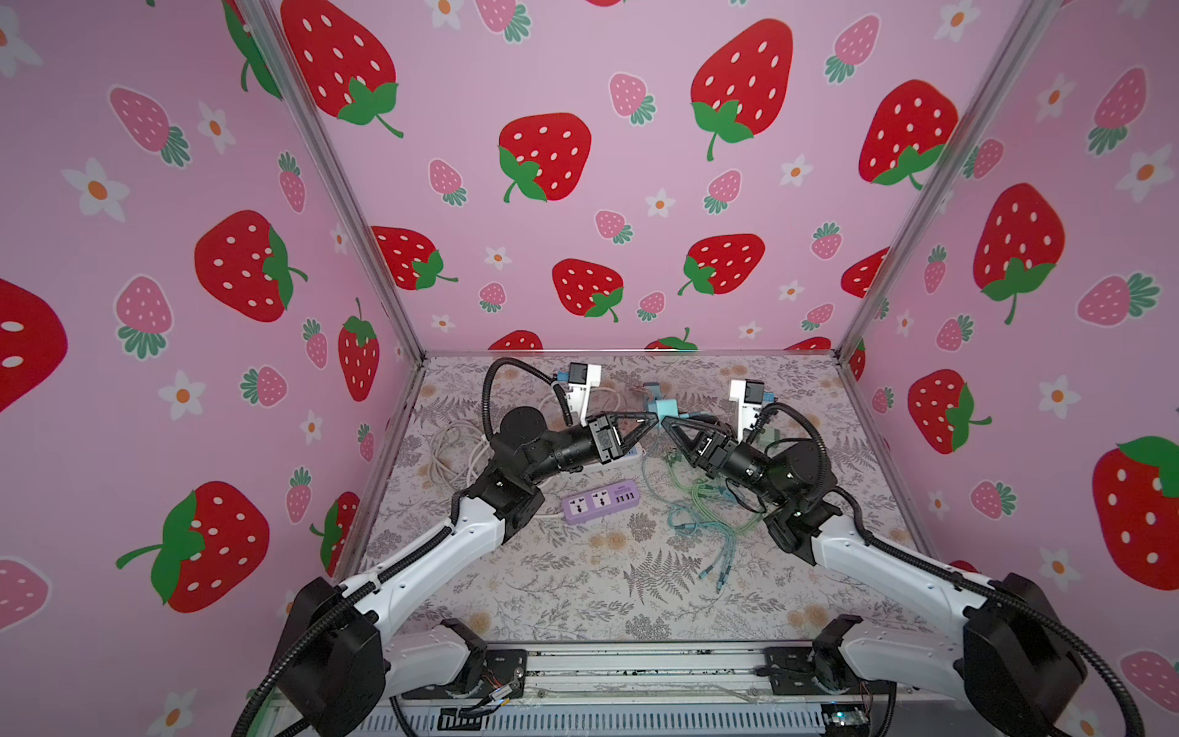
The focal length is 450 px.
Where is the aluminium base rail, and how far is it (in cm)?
(567, 691), 74.1 cm
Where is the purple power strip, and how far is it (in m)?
(593, 505), 0.926 m
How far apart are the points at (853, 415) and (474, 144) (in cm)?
105.1
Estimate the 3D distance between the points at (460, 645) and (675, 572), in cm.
41.2
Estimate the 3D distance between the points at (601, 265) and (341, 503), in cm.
77.4
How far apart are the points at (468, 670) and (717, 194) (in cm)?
97.8
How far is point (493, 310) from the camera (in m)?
1.174
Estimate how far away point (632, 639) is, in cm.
79.7
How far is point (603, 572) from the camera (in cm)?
87.2
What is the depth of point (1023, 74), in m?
0.743
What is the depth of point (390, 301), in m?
1.103
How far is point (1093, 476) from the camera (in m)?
0.624
